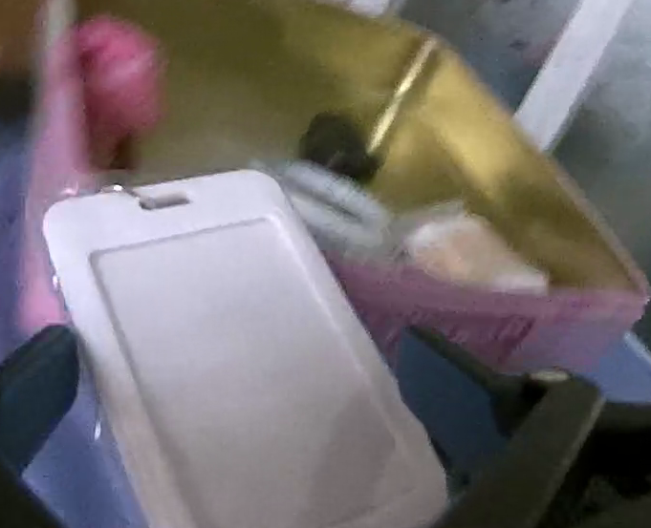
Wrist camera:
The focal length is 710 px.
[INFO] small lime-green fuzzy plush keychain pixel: No small lime-green fuzzy plush keychain visible
[INFO] pink biscuit tin pixel: (509, 310)
